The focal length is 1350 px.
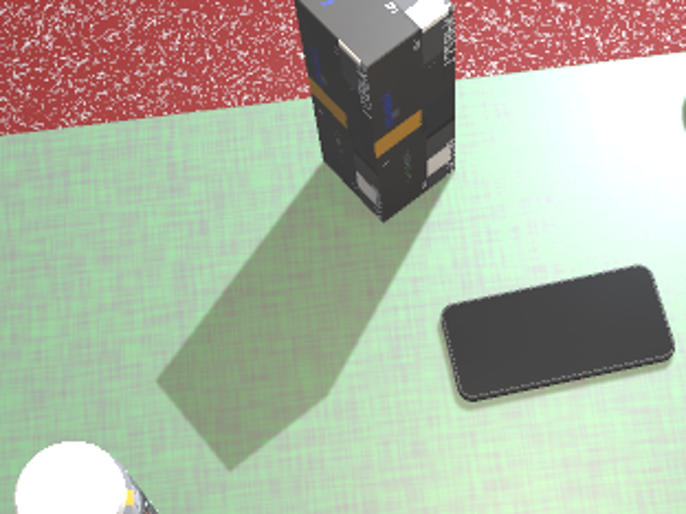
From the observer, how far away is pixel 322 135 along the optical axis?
3.280 feet

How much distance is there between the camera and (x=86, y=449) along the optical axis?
794 mm

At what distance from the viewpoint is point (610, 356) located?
0.941m

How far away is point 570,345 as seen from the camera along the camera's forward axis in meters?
0.947

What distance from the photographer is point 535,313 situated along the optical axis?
96.0cm

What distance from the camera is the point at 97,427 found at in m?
0.957

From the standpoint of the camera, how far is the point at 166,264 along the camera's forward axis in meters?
1.011

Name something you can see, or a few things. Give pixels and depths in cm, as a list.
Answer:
- phone (557,332): 95.2 cm

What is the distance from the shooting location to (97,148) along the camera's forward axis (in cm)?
106.2
